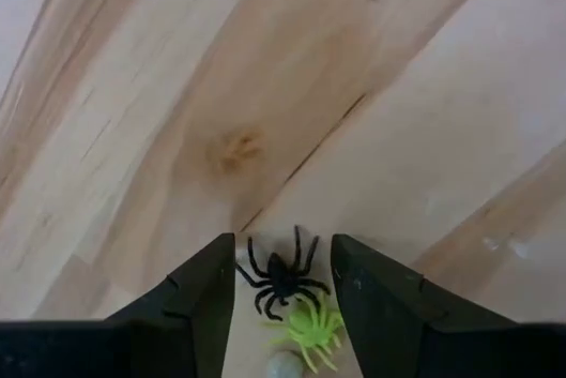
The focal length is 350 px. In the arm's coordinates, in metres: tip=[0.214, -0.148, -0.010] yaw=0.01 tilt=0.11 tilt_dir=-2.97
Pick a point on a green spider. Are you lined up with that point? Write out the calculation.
Green spider: pixel (312, 326)
Where the gripper would land: (285, 247)
Offset right in the picture ~ 0.011 m
Offset up in the picture ~ -0.029 m
Picture right, in the arm's axes = (cos(yaw), sin(yaw)) = (cos(0.01), sin(0.01)) = (1.000, 0.010)
Picture up, in the arm's axes = (-sin(yaw), cos(yaw)) = (-0.010, 1.000)
Move = offset right * picture right + offset up * picture up = 0.011 * (1.000, 0.010) + (-0.029) * (-0.010, 1.000) = (0.011, -0.029) m
Target = tip + move = (0.214, -0.148) + (0.011, -0.029) = (0.225, -0.177) m
Length of the move = sqrt(0.011**2 + (-0.029)**2) = 0.031 m
Lined up (within 0.02 m)? 0.031 >= 0.02, so no
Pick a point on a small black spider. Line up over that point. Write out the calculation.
Small black spider: pixel (285, 282)
Where the gripper would land: (285, 247)
Offset right in the picture ~ 0.001 m
Offset up in the picture ~ -0.012 m
Picture right, in the arm's axes = (cos(yaw), sin(yaw)) = (cos(0.01), sin(0.01)) = (1.000, 0.010)
Picture up, in the arm's axes = (-sin(yaw), cos(yaw)) = (-0.010, 1.000)
Move = offset right * picture right + offset up * picture up = 0.001 * (1.000, 0.010) + (-0.012) * (-0.010, 1.000) = (0.001, -0.012) m
Target = tip + move = (0.214, -0.148) + (0.001, -0.012) = (0.215, -0.160) m
Length of the move = sqrt(0.001**2 + (-0.012)**2) = 0.012 m
Lined up to begin with (within 0.02 m)? 0.012 < 0.02, so yes
